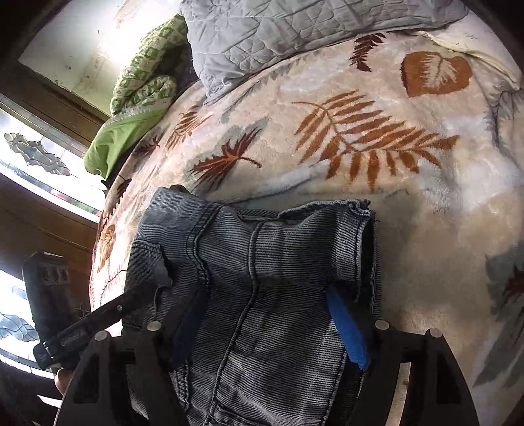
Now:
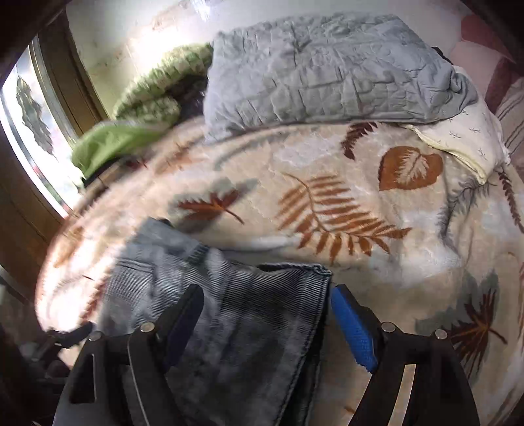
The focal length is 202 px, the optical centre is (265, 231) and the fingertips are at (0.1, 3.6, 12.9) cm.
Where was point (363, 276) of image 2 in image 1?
[414, 201]
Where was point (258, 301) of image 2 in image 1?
[287, 260]
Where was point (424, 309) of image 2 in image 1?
[494, 241]
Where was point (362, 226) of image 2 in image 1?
[399, 139]
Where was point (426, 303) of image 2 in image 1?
[496, 232]
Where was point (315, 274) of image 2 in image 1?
[350, 217]
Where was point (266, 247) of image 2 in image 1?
[290, 185]
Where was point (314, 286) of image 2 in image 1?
[349, 236]
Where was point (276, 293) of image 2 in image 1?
[305, 248]
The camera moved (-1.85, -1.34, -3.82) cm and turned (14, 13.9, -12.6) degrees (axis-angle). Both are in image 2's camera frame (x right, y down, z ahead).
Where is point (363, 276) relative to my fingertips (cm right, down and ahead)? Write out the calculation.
Match in image 1: (414, 201)
Lens distortion: too large to triangulate
Depth by eye ≈ 16.3 cm
Right of the camera ≈ 8.8 cm
Down from the camera ≈ 4.1 cm
From the fingertips = (right, down, depth) - fingertips = (8.8, 4.1, 16.3) - (0.1, 3.6, 12.9) = (8.7, 0.5, 3.4) cm
Is that point where the fingertips would close? no
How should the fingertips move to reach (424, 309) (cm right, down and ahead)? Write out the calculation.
Match in image 1: (494, 241)
Lens distortion: too large to triangulate
Depth by eye ≈ 12.6 cm
Right of the camera ≈ 14.0 cm
Down from the camera ≈ 6.8 cm
From the fingertips = (right, down, depth) - fingertips = (14.0, 6.8, 12.6) - (0.1, 3.6, 12.9) = (13.9, 3.2, -0.3) cm
Is that point where the fingertips would close? no
